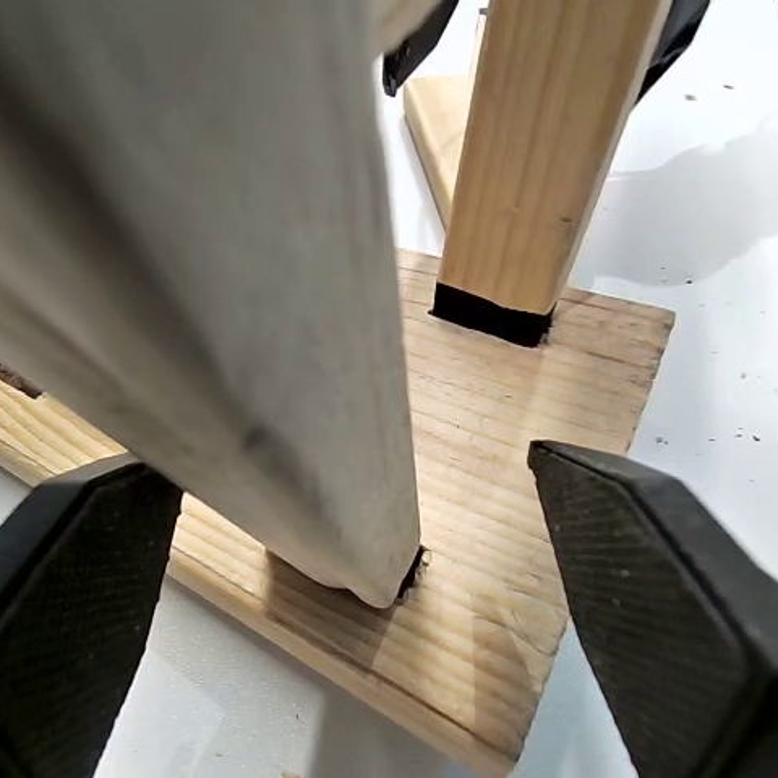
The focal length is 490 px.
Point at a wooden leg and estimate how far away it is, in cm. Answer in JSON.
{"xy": [561, 68], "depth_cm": 11.4}
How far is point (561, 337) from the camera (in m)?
0.169
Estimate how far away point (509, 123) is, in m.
0.127
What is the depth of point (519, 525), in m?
0.119
